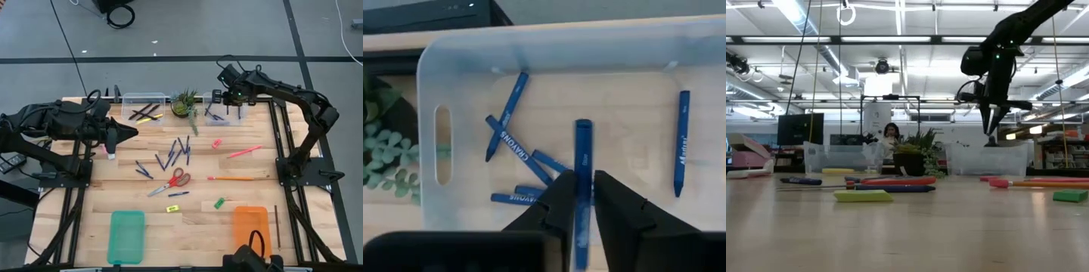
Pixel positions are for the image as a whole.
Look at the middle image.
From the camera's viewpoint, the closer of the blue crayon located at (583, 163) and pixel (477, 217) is the blue crayon located at (583, 163).
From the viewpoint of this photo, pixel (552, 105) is 22.4 centimeters away.
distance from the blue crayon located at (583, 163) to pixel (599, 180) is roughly 0.9 centimeters
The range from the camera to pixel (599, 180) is 9.4 centimeters.
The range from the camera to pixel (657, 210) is 6.7 centimeters.
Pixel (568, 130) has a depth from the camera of 22.1 centimeters.
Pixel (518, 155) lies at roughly 22.1 centimeters from the camera.
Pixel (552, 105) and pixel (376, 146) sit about 14.0 centimeters from each other.
